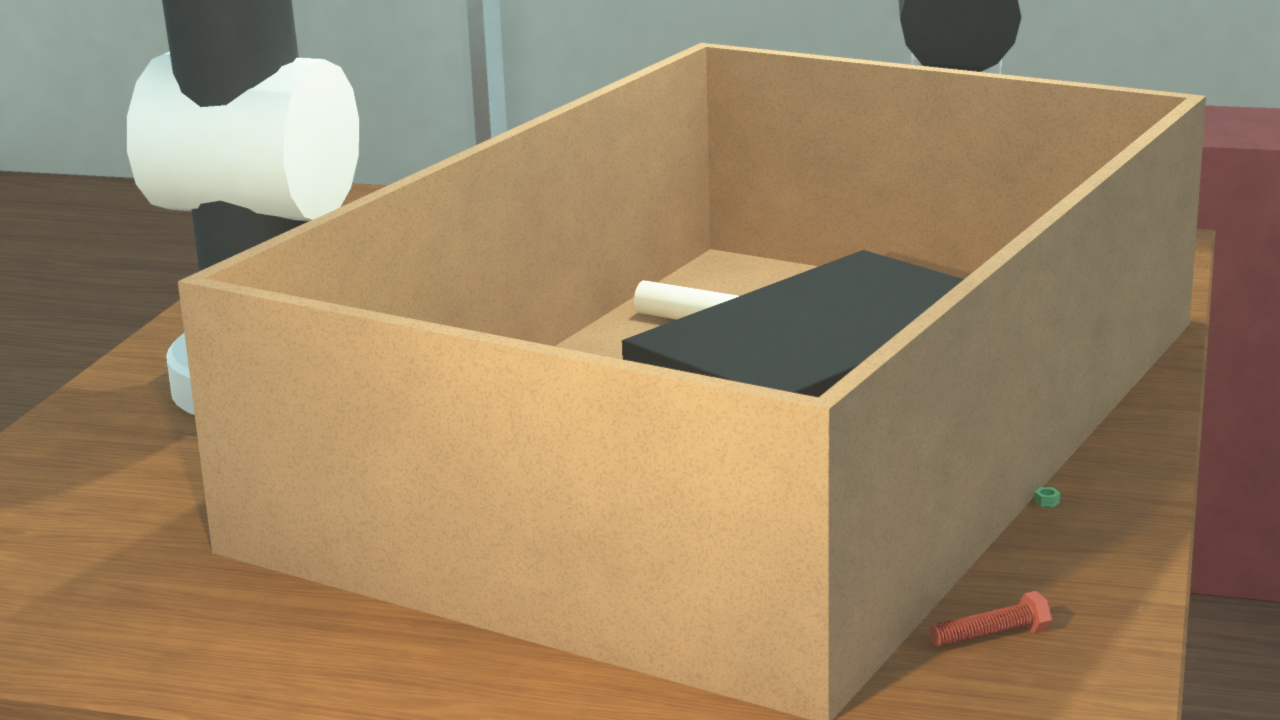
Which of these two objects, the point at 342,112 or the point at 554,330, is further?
the point at 554,330

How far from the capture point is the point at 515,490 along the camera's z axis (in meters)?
1.069

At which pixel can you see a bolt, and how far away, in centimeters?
(995, 621), 107.9 centimeters

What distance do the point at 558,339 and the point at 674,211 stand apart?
0.583 feet

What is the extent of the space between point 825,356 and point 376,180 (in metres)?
3.636

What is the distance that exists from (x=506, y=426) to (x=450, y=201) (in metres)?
0.321

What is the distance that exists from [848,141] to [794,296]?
8.06 inches

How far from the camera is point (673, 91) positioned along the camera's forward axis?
157.2 centimetres

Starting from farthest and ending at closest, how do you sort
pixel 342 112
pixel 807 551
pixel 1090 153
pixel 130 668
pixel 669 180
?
pixel 669 180
pixel 1090 153
pixel 342 112
pixel 130 668
pixel 807 551

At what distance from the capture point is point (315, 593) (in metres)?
1.159

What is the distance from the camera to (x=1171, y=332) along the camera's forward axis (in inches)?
57.10

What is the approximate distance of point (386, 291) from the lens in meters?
1.297

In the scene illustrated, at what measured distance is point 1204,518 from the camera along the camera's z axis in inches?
113.81

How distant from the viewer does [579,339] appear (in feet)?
4.904

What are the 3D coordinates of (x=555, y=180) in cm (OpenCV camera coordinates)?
(-5.9, -12.6, 144.7)

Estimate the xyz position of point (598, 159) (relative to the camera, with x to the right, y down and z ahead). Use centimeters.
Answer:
(-3.0, -14.6, 149.3)

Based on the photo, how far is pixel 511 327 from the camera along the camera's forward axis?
4.691 feet

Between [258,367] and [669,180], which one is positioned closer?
[258,367]
